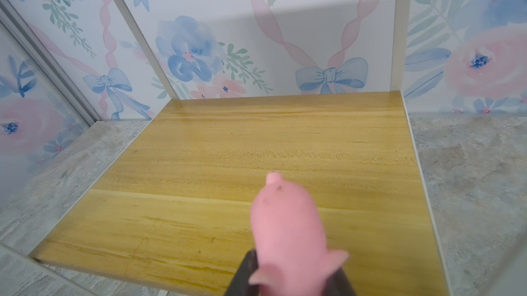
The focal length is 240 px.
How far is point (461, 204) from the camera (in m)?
0.321
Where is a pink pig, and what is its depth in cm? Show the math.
Position in the image: (297, 263)
Edge pixels: (251, 275), (323, 228)
Span in pixels = √((323 − 251)² + (275 − 228)²) = 86 px
Physical span ≈ 2.9 cm
Depth = focal length × physical span ÷ span in pixels = 240 × 2.9 ÷ 86 = 8.1 cm
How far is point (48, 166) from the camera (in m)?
0.556
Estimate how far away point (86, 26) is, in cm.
52.8
